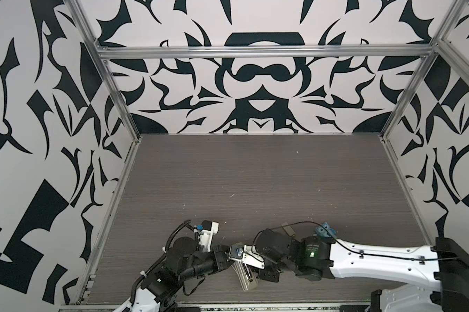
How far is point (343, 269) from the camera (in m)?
0.507
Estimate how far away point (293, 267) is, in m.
0.559
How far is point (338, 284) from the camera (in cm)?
82.9
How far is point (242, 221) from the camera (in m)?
0.958
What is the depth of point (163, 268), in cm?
65.6
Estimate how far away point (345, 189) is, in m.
1.046
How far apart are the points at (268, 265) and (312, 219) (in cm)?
37.5
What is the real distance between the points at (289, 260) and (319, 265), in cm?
6.8
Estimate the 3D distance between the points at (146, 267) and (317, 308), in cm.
50.7
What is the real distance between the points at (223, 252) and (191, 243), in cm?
12.4
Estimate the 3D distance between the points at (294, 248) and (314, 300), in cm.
33.1
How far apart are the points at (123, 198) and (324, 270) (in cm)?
85.5
